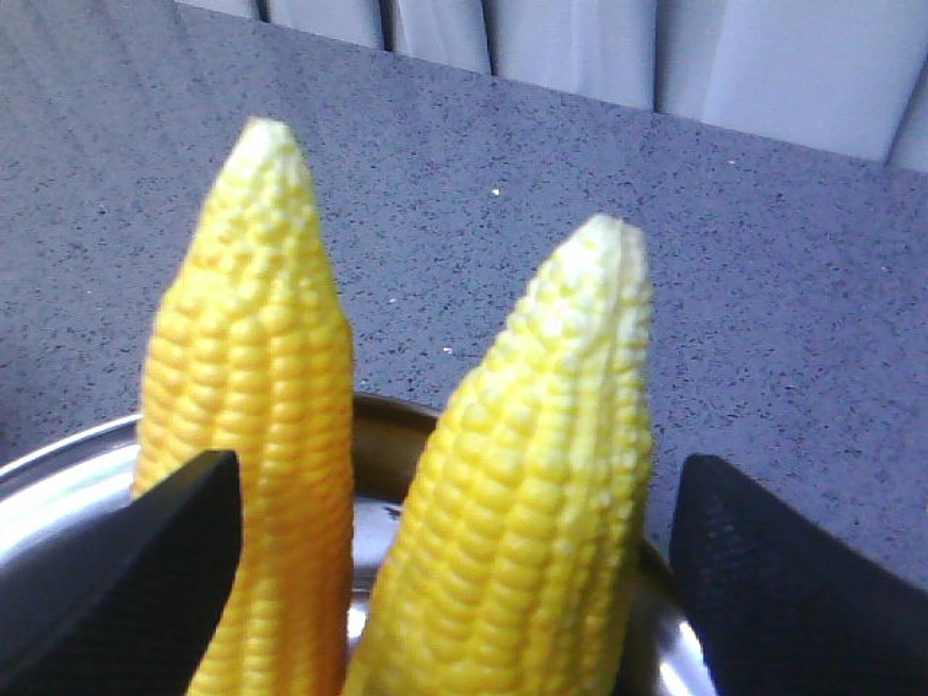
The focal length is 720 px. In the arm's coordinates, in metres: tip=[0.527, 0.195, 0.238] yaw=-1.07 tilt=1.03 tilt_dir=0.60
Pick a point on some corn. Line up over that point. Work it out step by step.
Corn: at (250, 348)
Going straight down, the gripper lands at: (458, 512)
Error right in the picture ≈ -0.035 m
Error up in the picture ≈ 0.027 m
Picture right, in the arm's axes = (cos(yaw), sin(yaw)) = (cos(-1.07), sin(-1.07)) = (0.480, -0.877)
Picture up, in the arm's axes = (-sin(yaw), cos(yaw)) = (0.877, 0.480)
Move = error right · picture right + error up · picture up = -0.035 · (0.480, -0.877) + 0.027 · (0.877, 0.480) = (0.007, 0.044) m
New position = tip + move = (0.527, 0.195) + (0.007, 0.044) = (0.534, 0.239) m
Length of the move = √(0.007² + 0.044²) = 0.045 m
Lined up to begin with (within 0.02 m)? 0.045 ≥ 0.02, so no
